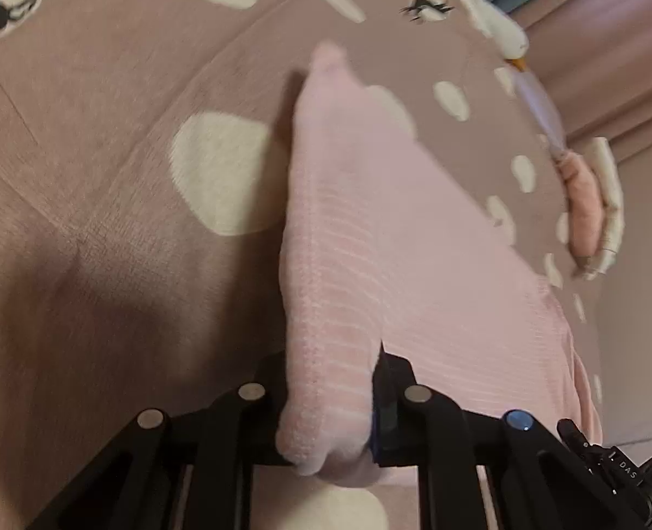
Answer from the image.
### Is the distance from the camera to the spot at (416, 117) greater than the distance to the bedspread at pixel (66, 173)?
yep

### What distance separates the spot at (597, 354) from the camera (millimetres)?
591mm

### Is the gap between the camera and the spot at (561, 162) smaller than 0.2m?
nope

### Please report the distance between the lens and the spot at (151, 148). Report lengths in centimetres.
12.8cm

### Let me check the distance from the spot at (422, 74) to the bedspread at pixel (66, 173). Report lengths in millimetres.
426mm

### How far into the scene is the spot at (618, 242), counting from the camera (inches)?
20.1in

